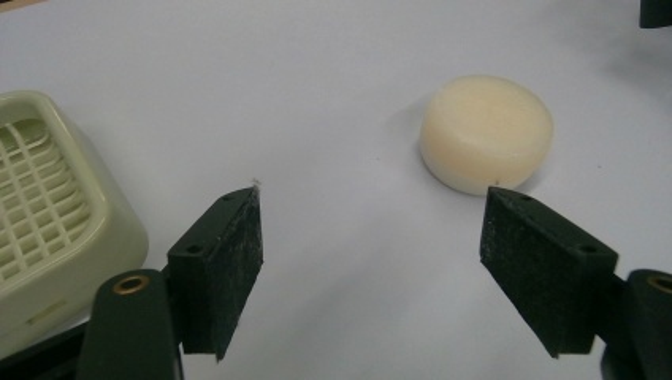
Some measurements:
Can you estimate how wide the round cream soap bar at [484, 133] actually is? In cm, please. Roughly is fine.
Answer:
~6 centimeters
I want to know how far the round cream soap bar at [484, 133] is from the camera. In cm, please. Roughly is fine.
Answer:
~17 centimeters
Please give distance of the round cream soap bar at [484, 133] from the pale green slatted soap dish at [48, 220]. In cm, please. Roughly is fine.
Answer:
~21 centimeters
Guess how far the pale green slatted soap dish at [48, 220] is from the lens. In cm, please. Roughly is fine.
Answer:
~16 centimeters
